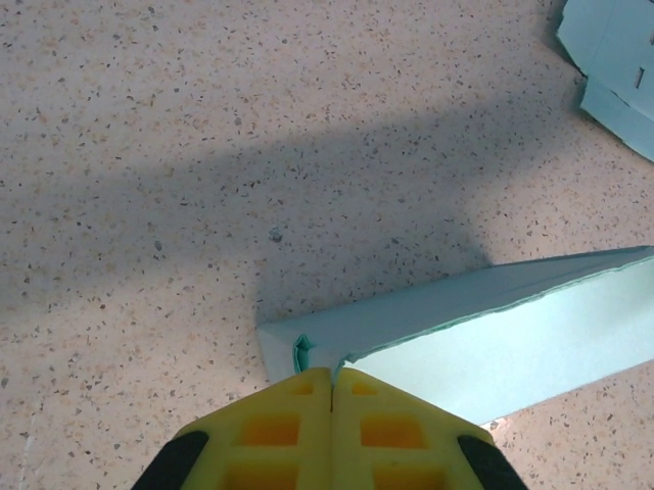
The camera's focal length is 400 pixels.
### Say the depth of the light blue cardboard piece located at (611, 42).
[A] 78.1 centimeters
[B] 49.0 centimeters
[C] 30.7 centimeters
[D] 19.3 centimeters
[C] 30.7 centimeters

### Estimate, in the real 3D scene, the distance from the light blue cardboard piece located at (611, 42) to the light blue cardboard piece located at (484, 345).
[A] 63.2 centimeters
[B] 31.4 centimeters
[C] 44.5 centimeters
[B] 31.4 centimeters

